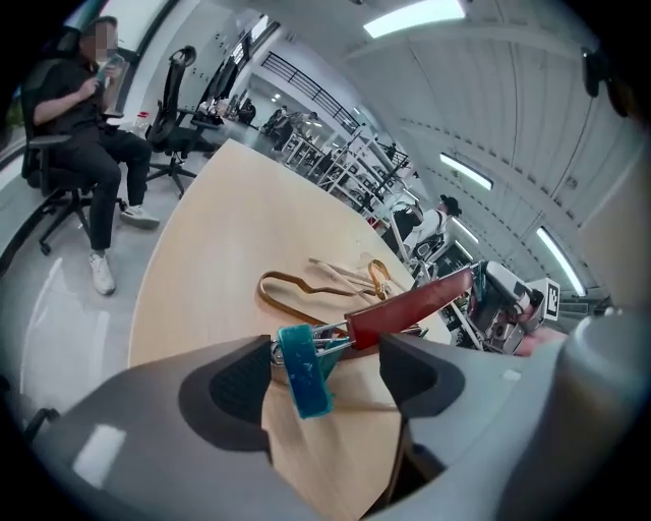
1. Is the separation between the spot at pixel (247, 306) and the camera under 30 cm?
Yes.
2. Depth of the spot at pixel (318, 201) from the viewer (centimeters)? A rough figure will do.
62
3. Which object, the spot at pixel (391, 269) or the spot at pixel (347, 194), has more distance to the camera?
spot at pixel (347, 194)
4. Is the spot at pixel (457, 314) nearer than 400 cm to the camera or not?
Yes.
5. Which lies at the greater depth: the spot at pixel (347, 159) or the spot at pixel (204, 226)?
spot at pixel (347, 159)
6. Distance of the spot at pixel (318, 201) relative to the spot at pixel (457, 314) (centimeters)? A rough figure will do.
287
